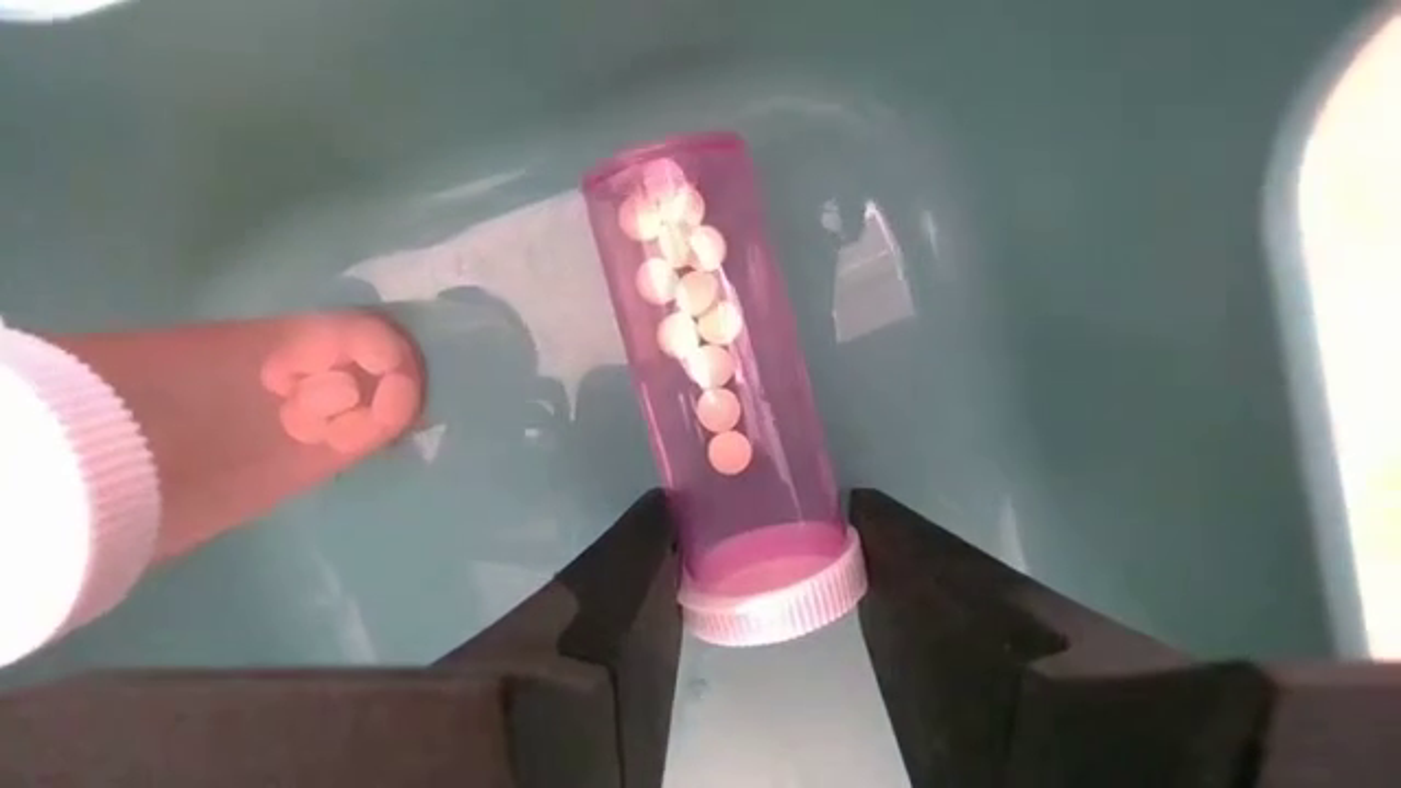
Prompt: I'd like to know the width of the pink bottle at x=771, y=548. Use cm.
Response: The width across the pink bottle at x=771, y=548 works out to 2.3cm.

Prompt: Measure longest side of the pink bottle at x=771, y=548. Use cm.
Response: A ruler laid along the pink bottle at x=771, y=548 would read about 6.7cm.

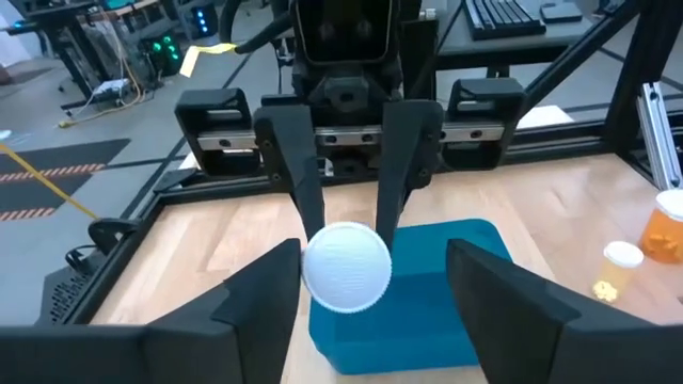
Prompt: I'd like to know the width of the white round cap at x=347, y=257. Use cm.
Response: The width across the white round cap at x=347, y=257 works out to 2.5cm.

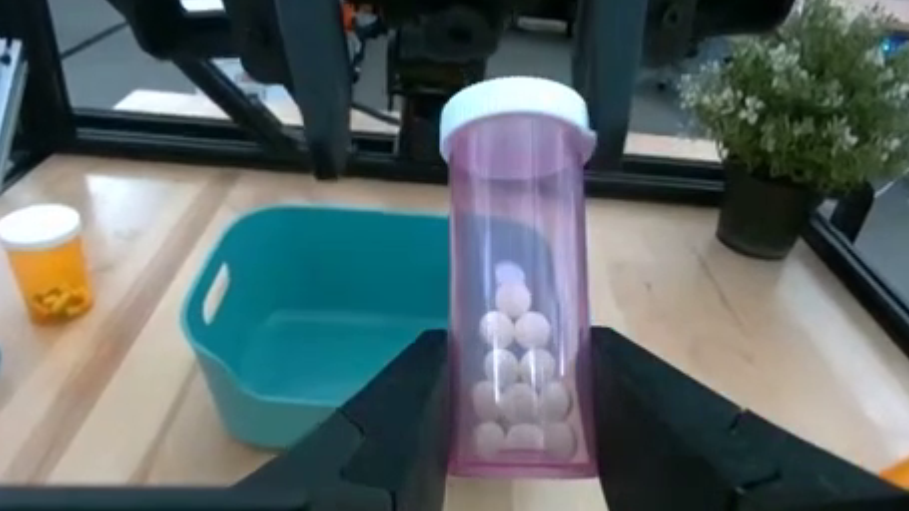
Prompt: I'd like to know the width of the pink medicine bottle. Use cm.
Response: The width across the pink medicine bottle works out to 2.1cm.

